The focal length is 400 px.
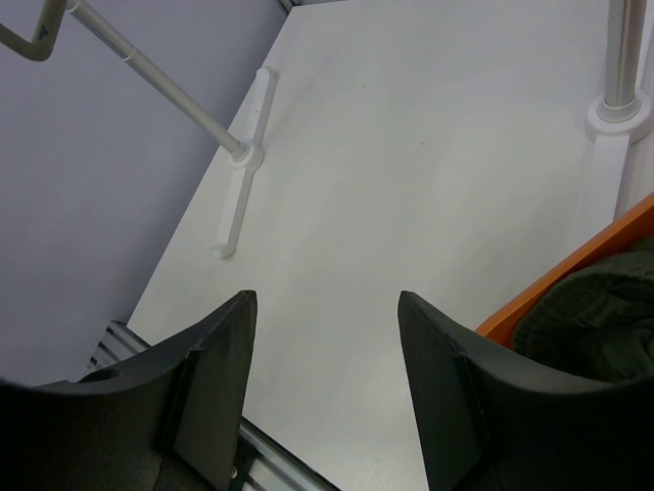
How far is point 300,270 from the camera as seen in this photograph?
56.2cm

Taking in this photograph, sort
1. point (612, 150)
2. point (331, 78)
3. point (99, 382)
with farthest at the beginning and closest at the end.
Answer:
1. point (331, 78)
2. point (612, 150)
3. point (99, 382)

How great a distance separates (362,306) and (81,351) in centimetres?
53.7

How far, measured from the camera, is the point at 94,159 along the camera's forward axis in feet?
2.076

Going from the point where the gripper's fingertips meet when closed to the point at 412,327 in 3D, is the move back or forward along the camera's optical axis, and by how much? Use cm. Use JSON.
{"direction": "back", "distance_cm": 1.9}

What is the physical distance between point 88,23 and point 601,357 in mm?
579

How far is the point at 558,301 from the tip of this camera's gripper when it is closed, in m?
0.188

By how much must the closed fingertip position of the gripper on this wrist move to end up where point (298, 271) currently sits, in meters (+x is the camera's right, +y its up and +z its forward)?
(-0.043, -0.011, 0.413)

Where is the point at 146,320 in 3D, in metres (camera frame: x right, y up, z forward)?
(-0.318, -0.122, 0.685)

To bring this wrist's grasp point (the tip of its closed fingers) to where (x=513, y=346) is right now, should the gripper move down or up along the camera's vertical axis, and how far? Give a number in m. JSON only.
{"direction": "down", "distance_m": 0.047}

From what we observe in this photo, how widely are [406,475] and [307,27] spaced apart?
758 mm

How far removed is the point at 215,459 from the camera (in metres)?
0.098

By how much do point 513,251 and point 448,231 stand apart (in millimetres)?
77

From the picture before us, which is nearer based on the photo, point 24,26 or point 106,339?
point 24,26

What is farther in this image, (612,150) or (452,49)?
(452,49)

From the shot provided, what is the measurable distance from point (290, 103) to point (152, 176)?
10.98 inches

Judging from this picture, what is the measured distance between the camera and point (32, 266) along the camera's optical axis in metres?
0.606

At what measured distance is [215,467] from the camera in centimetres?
9.7

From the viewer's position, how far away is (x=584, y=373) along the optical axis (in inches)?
10.93

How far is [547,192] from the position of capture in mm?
436

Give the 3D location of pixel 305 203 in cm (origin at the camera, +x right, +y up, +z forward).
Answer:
(-3.9, 7.0, 60.2)

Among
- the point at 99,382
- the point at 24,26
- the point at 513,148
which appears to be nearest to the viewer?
the point at 99,382

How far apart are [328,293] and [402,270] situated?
0.338ft

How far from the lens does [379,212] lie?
0.532 metres

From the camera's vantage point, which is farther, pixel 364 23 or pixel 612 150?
pixel 364 23

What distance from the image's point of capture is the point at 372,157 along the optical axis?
0.571 m

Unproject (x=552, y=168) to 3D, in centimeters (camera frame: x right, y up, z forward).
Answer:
(24.6, 9.1, 44.2)
